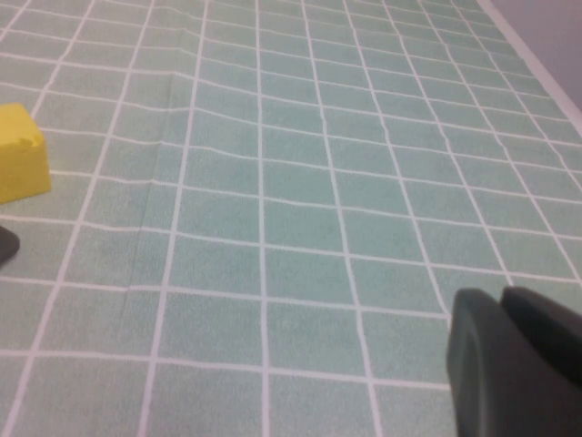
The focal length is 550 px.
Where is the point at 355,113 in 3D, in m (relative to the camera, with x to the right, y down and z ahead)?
(0.055, -0.098, 0.464)

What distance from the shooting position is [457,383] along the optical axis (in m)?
0.115

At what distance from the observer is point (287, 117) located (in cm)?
43.5

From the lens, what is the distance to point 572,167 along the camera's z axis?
47.0 cm

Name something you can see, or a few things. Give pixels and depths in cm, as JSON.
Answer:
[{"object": "yellow cube", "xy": [19, 163], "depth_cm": 29.6}]

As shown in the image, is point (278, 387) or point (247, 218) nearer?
point (278, 387)

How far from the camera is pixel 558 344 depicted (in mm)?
95

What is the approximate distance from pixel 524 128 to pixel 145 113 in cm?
33.4

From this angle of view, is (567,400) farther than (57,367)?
No

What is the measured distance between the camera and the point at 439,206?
1.281 feet

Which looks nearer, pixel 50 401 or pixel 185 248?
pixel 50 401

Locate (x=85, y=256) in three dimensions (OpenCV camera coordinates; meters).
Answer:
(-0.106, 0.014, 0.291)

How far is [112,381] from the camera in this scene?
0.242m

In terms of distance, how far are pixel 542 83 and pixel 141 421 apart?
0.541 meters

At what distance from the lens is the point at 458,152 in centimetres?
45.1

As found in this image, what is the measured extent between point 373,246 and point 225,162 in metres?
0.116

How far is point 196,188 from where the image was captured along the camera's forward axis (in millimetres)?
349

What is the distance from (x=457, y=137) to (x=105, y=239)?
30.6 centimetres
